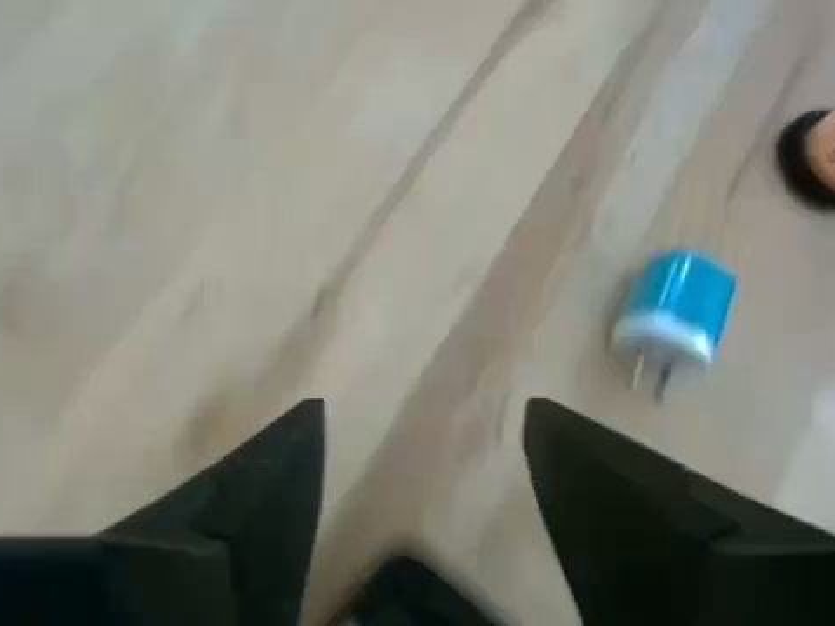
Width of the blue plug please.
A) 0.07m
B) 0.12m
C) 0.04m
C)
